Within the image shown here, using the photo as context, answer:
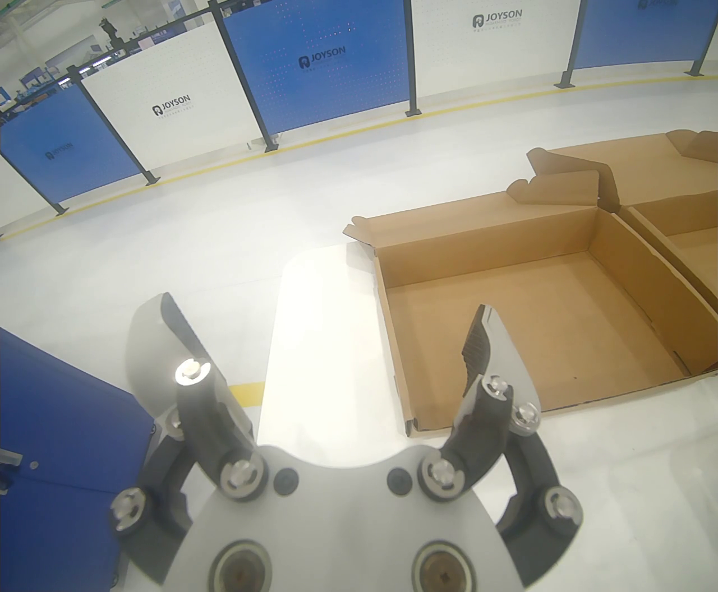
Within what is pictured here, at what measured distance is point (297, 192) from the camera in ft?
7.068

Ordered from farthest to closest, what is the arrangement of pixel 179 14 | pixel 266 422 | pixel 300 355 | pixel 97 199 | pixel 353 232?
pixel 97 199, pixel 179 14, pixel 353 232, pixel 300 355, pixel 266 422

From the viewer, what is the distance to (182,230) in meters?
2.173

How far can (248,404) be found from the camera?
114.3 cm

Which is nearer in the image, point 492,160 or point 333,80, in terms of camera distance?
point 492,160

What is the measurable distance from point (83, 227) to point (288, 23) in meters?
2.857

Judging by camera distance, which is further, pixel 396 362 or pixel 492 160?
pixel 492 160

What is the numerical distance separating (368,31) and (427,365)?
2.844 meters

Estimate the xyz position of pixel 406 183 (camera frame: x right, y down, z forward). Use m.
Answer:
(0.419, -0.792, 1.880)

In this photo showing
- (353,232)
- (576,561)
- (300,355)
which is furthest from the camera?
(353,232)

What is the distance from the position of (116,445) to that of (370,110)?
315.1 cm

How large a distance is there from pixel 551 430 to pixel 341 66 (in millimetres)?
2972

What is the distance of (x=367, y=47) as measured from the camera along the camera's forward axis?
7.111 feet

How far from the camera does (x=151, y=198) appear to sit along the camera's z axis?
2760 millimetres

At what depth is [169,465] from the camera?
0.072 metres

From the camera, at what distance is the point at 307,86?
241.4 cm

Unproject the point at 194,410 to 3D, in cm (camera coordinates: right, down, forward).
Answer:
(-3.9, 3.0, 6.8)

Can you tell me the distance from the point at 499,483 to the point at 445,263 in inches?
10.46

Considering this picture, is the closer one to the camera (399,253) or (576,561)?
(576,561)

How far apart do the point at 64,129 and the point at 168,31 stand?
1644 millimetres

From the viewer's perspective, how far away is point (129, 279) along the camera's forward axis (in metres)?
1.879

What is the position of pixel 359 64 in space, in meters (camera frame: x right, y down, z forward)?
(0.107, -2.038, 2.270)

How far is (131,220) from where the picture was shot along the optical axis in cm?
252.7
